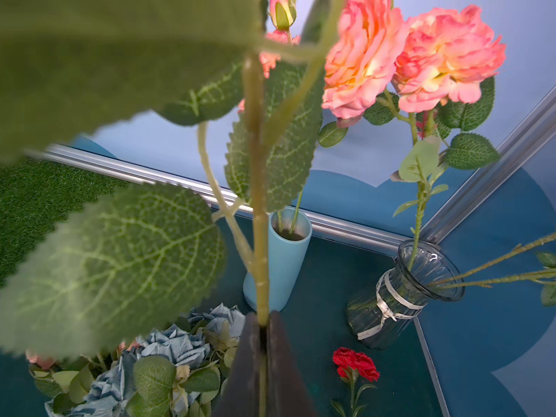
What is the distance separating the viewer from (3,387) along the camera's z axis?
1.045 feet

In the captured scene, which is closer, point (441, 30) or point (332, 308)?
point (441, 30)

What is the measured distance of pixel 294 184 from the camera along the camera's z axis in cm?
9.7

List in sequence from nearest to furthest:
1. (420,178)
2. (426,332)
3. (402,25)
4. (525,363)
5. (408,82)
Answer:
1. (402,25)
2. (408,82)
3. (420,178)
4. (525,363)
5. (426,332)

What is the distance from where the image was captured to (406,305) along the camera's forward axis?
403 millimetres

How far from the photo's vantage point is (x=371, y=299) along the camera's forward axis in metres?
0.451

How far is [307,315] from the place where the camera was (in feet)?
1.707

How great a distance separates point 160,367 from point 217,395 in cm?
18.8

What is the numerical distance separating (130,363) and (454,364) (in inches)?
22.53

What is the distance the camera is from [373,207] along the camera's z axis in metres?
0.591

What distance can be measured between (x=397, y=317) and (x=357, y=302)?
0.269 ft

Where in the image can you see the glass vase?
(390, 307)

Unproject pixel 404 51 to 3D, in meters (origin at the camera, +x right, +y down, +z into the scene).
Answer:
(0.090, -0.105, 0.171)

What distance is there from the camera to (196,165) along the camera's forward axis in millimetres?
562

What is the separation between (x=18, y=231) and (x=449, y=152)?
749 mm

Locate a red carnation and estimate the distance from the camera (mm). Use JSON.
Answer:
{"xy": [356, 363], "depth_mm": 428}

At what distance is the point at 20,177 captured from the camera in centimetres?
53.7

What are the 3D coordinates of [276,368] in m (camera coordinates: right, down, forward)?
(-0.001, 0.045, 0.073)

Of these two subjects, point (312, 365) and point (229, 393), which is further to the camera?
point (312, 365)
